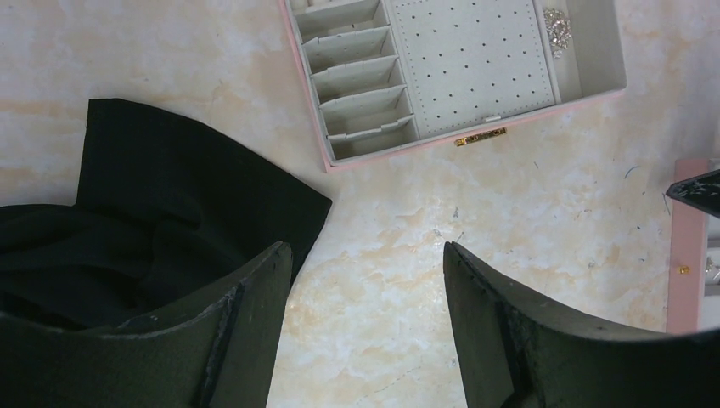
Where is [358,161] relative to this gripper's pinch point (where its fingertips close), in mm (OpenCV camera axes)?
(-5, -47, 91)

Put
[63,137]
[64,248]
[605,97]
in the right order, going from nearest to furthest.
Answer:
[64,248] → [605,97] → [63,137]

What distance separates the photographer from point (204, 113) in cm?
30.0

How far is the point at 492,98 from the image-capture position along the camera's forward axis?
257 millimetres

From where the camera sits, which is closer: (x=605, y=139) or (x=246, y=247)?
(x=246, y=247)

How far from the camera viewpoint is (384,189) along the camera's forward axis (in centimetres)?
32.8

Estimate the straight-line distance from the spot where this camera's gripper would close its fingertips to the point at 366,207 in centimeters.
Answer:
17.9

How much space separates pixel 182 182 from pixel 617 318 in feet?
1.409

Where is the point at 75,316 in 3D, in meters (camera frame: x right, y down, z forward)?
(-0.189, 0.073, 0.236)

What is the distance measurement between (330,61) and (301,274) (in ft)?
0.585

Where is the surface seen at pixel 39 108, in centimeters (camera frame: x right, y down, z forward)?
(-25.4, -7.4, 28.2)

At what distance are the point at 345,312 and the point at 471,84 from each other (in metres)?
0.217

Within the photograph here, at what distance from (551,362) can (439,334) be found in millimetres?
304

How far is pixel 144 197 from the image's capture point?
0.859 ft

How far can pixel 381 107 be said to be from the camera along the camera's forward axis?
0.268m

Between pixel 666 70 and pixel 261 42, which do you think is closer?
pixel 261 42

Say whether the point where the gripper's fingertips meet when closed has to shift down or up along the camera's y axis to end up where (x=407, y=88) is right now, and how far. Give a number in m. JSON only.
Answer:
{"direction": "up", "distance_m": 0.096}

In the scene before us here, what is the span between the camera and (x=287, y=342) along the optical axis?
1.072ft

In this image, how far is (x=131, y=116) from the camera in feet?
0.910

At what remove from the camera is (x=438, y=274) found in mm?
343

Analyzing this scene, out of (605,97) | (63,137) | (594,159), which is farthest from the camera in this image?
(594,159)

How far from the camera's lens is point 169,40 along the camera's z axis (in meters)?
0.292

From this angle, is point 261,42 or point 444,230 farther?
point 444,230

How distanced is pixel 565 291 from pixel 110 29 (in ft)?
1.528

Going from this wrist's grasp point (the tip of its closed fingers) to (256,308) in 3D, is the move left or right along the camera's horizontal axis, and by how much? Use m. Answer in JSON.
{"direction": "left", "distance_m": 0.031}

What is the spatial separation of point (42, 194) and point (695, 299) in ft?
2.041

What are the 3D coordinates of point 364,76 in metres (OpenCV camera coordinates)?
(-0.001, -0.089, 0.254)
